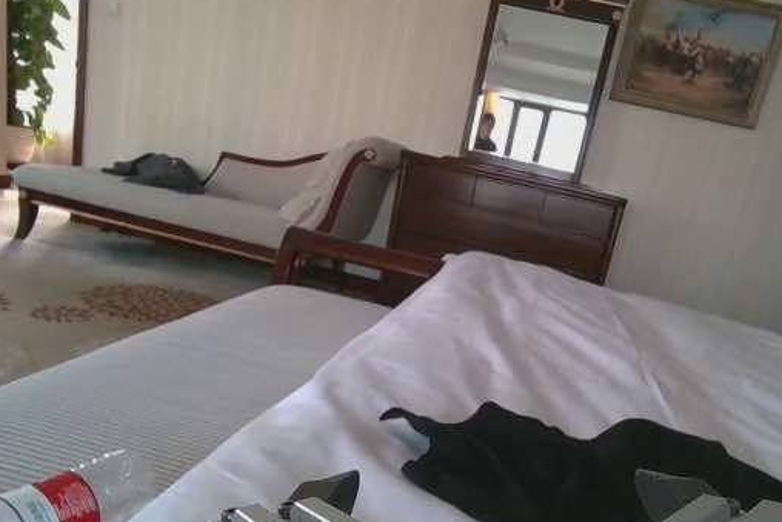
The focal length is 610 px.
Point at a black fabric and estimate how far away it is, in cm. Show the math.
Position in the image: (153, 170)
Edge pixels: (116, 162), (199, 178)
Span in pixels = √((199 - 116)² + (178 - 162)²) = 85 px
Actual span ≈ 46.3 cm
Depth = focal length × actual span / span in pixels = 610 × 46.3 / 85 = 332.3 cm
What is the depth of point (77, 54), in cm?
363.9
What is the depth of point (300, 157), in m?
3.610
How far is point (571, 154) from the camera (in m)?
3.415
